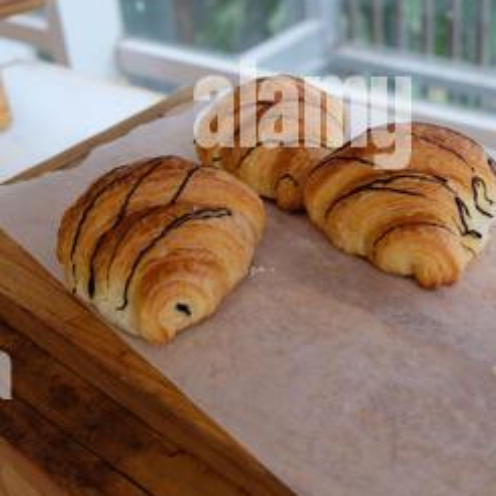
range to the croissant at pixel (160, 244): 60.9 cm
3D dist point (146, 444) to the croissant at pixel (160, 244): 10.0 cm
point (454, 170)–point (71, 442) distance: 24.0 cm
less depth (point (146, 444) vs point (454, 170)): point (146, 444)
